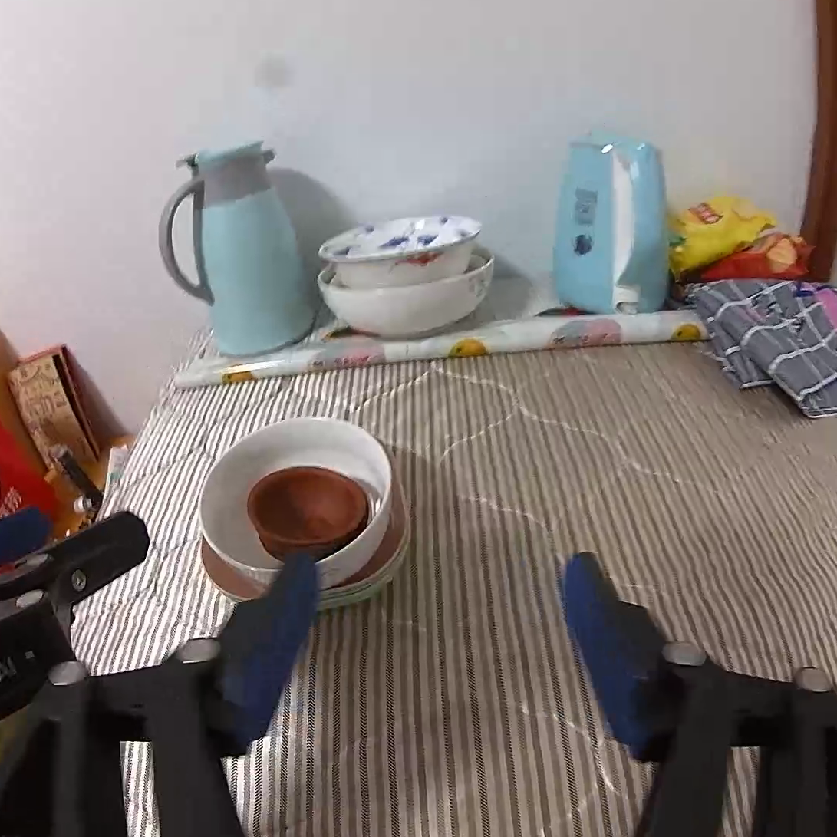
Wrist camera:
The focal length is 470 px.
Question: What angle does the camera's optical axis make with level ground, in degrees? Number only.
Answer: 41

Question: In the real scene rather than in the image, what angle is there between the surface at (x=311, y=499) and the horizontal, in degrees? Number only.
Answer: 14

